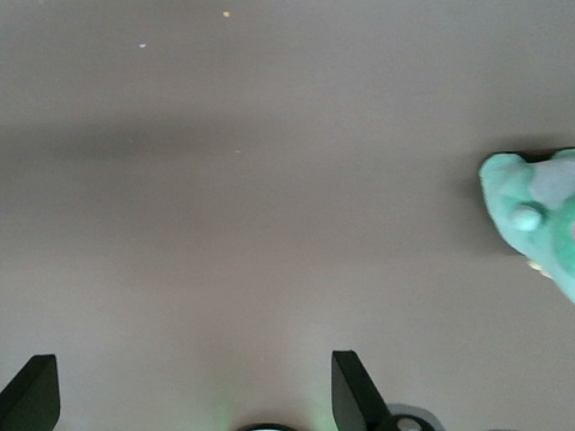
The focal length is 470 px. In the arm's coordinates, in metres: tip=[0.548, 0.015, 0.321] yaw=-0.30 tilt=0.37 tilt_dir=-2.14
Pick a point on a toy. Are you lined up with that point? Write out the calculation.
Toy: at (547, 207)
Where the gripper would land: (244, 104)
Gap right in the image ≈ 0.249 m
Gap up in the image ≈ -0.051 m
Image right, in the arm's axes = (cos(yaw), sin(yaw)) = (cos(-0.30), sin(-0.30)) = (0.955, -0.296)
Image up, in the arm's axes = (-sin(yaw), cos(yaw)) = (0.296, 0.955)
Move = gap right × image right + gap up × image up = 0.249 × (0.955, -0.296) + (-0.051) × (0.296, 0.955) = (0.223, -0.122) m
New position = tip + move = (0.548, 0.015) + (0.223, -0.122) = (0.771, -0.107) m
Length of the move = √(0.223² + (-0.122)²) = 0.254 m
Lined up (within 0.02 m)? 0.254 ≥ 0.02, so no
